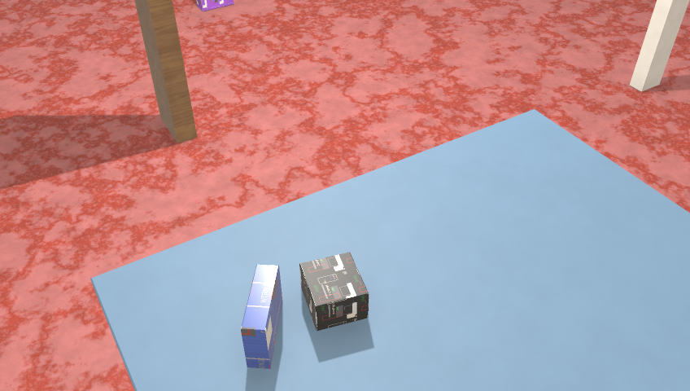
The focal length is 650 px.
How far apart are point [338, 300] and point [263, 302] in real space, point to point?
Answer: 9.4 centimetres
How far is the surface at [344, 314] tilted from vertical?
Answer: 0 degrees
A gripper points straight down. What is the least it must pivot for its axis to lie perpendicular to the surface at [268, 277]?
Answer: 0 degrees
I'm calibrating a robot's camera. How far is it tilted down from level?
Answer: 41 degrees
